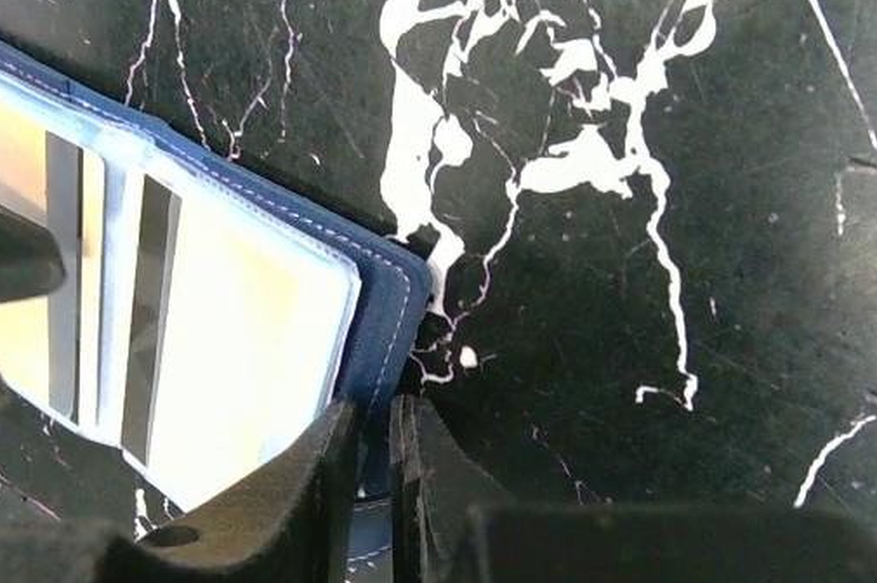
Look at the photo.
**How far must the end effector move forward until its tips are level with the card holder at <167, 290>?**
3 cm.

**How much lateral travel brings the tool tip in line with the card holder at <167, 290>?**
5 cm to the left.

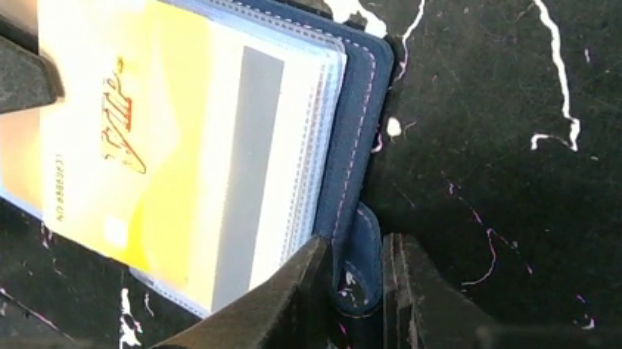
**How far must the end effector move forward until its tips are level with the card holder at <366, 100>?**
2 cm.

